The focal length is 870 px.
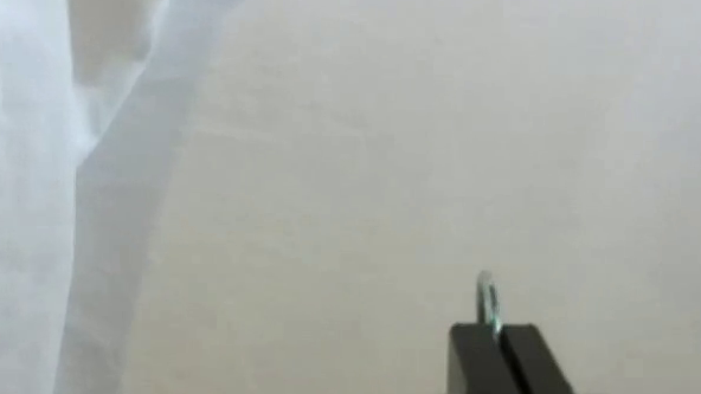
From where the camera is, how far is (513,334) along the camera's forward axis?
0.16 metres

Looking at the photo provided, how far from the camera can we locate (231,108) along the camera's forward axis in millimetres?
329

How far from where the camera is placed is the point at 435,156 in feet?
1.11

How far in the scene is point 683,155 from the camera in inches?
13.80

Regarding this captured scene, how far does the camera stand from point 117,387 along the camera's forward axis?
1.134ft

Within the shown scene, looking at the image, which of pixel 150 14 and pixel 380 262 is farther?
pixel 380 262

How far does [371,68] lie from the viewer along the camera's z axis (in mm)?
331

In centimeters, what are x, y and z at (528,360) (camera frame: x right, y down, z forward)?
(3.1, 2.8, 14.8)

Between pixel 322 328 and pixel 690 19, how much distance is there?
0.19 meters

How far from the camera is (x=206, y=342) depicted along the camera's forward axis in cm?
34.5

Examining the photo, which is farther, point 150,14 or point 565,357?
point 565,357

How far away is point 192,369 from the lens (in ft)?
1.14

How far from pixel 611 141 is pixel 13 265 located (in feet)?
0.75

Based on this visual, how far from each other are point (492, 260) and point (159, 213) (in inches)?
5.22

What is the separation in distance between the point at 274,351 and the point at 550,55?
0.520ft

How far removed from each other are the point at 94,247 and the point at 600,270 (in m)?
0.20

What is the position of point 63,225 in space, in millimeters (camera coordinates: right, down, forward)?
(-102, 10, 308)

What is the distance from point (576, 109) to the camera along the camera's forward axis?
1.122 feet

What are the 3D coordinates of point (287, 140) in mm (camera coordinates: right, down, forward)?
(-24, -21, 333)

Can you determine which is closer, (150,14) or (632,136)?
(150,14)

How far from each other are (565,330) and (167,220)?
6.60 inches
